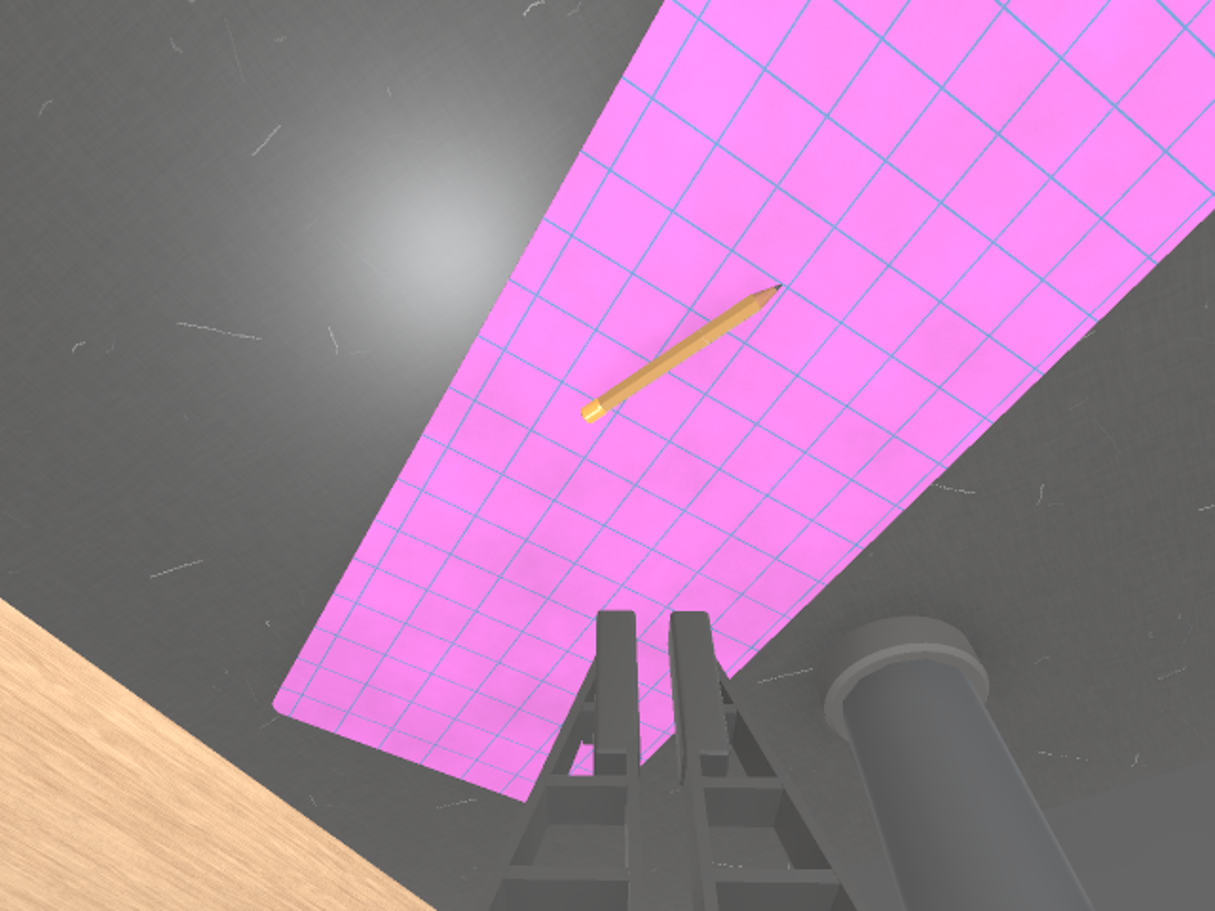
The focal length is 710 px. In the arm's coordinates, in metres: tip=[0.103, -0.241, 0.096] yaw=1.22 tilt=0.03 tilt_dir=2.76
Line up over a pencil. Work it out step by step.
Pencil: pixel (678, 353)
Spot straight below the gripper: (630, 312)
Offset right in the image ≈ 0.020 m
Offset up in the image ≈ -0.015 m
Image right, in the arm's axes = (cos(yaw), sin(yaw)) = (cos(1.22), sin(1.22)) = (0.344, 0.939)
Image up, in the arm's axes = (-sin(yaw), cos(yaw)) = (-0.939, 0.344)
Move = offset right × image right + offset up × image up = 0.020 × (0.344, 0.939) + (-0.015) × (-0.939, 0.344) = (0.021, 0.014) m
Goal = tip + move = (0.103, -0.241) + (0.021, 0.014) = (0.124, -0.227) m
Length of the move = √(0.021² + 0.014²) = 0.025 m
Lined up to begin with (within 0.02 m)? 0.025 ≥ 0.02, so no
